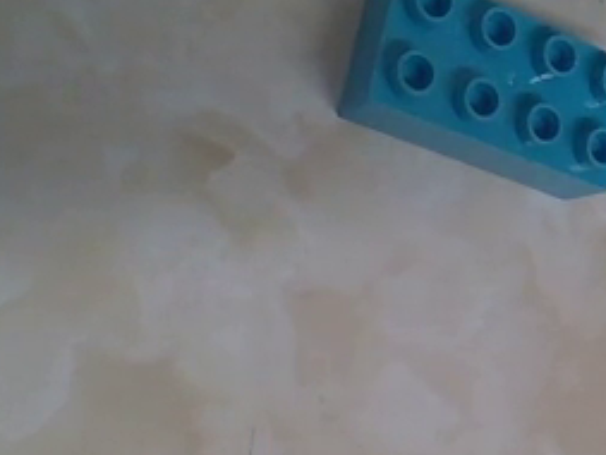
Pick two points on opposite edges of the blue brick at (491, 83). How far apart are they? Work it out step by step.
Real size ≈ 3.5 cm
Endpoints: (463, 162), (519, 9)
Size in pixels = √((519 − 463)² + (162 − 9)²) = 163 px
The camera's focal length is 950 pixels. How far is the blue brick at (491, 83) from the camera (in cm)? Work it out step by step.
Depth = focal length × real size ÷ size in pixels = 950 × 3.5 ÷ 163 = 20.4 cm
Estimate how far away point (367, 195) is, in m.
0.22
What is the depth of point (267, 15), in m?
0.21
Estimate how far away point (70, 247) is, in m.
0.19
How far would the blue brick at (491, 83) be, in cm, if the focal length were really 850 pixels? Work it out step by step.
Depth = focal length × real size ÷ size in pixels = 850 × 3.5 ÷ 163 = 18.3 cm
